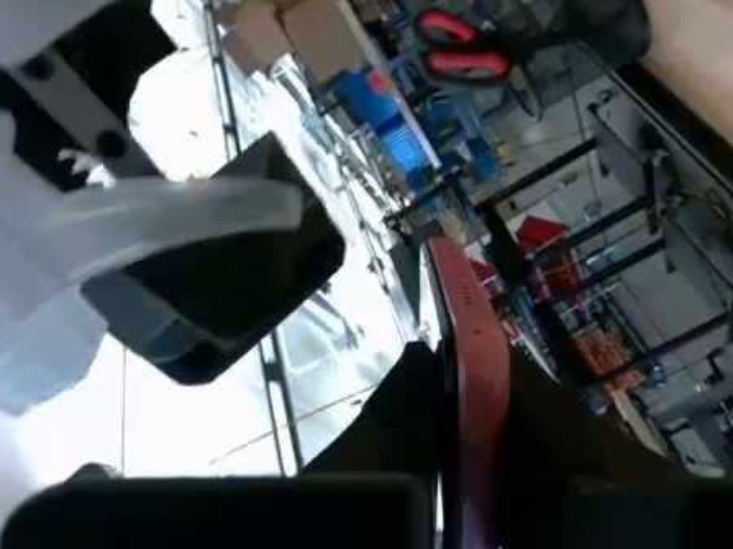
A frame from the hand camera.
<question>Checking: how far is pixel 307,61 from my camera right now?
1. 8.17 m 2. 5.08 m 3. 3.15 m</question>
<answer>3. 3.15 m</answer>
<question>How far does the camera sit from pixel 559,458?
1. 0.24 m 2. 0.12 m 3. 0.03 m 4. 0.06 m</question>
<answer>4. 0.06 m</answer>
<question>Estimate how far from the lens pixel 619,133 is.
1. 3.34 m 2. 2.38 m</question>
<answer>1. 3.34 m</answer>
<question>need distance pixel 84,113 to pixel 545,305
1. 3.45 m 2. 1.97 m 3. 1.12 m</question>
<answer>1. 3.45 m</answer>
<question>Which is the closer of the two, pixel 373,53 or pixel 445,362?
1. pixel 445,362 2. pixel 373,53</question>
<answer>1. pixel 445,362</answer>
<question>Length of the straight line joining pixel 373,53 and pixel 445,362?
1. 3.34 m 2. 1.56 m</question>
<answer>1. 3.34 m</answer>
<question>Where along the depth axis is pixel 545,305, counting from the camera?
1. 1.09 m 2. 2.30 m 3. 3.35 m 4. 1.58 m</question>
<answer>3. 3.35 m</answer>
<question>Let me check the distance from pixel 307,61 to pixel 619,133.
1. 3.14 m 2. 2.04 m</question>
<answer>2. 2.04 m</answer>
